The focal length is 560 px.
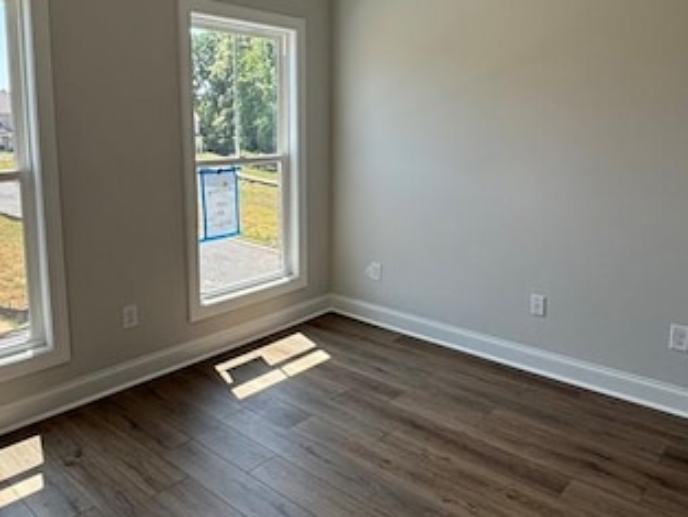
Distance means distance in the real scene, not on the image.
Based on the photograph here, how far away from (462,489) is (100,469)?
1.50 m

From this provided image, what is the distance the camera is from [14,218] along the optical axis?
2626 millimetres

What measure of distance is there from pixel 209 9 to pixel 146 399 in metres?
2.18

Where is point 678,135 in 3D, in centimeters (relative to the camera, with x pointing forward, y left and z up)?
(270, -161, 61)

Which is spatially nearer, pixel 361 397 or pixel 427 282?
pixel 361 397

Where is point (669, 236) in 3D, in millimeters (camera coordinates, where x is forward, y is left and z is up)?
(2831, -1600, 133)

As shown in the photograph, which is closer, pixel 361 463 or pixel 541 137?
pixel 361 463

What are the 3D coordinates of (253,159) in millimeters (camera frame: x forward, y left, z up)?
(3652, 606, 680)

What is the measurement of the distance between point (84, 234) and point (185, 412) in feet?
3.38

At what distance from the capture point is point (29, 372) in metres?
2.75

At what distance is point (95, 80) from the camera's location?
8.85ft

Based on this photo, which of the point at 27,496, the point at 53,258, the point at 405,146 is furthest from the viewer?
the point at 405,146

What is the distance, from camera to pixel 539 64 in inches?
120

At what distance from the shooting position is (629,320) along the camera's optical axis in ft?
9.93

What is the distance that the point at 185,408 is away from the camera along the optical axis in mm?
2930

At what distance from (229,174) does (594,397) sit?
246 centimetres

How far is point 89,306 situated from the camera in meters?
2.91

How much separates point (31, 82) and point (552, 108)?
2.66m

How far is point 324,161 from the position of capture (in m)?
4.10

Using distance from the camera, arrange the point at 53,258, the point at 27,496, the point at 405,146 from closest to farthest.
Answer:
the point at 27,496, the point at 53,258, the point at 405,146

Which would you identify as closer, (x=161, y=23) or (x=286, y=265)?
(x=161, y=23)

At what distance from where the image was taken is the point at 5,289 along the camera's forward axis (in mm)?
2671

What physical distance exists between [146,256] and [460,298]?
193 cm
